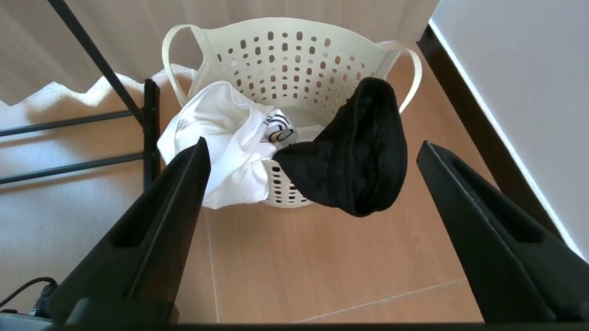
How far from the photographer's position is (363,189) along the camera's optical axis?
47.8cm

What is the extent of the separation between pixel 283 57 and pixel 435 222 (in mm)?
592

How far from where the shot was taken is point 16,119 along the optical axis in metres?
0.911

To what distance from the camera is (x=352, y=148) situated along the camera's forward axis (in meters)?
0.449

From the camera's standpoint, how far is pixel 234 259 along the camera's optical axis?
74.5 centimetres

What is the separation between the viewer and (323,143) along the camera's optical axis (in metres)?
0.492

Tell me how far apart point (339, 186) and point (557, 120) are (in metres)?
0.587

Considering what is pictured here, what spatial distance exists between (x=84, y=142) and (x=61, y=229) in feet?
0.860

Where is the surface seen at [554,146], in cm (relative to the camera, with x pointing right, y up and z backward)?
(60.7, 4.5, -68.9)

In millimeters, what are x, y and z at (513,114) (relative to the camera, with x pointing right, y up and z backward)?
(578, 135, -778)

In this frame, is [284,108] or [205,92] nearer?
[205,92]

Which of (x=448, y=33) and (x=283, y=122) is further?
(x=448, y=33)

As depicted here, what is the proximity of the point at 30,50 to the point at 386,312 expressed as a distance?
111.9cm

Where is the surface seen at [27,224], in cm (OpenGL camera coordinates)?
(-69.5, -15.4, -76.8)

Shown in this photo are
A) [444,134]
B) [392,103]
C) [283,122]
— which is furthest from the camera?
[444,134]

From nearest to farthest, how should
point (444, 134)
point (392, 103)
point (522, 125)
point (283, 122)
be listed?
point (392, 103)
point (283, 122)
point (522, 125)
point (444, 134)

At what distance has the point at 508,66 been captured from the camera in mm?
765

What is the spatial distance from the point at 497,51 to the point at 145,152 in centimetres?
99.5

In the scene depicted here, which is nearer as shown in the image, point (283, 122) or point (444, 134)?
point (283, 122)

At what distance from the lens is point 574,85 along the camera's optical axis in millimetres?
623

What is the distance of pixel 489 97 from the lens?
843 millimetres

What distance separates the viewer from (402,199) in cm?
83.4

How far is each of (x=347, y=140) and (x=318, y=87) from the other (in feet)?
1.314
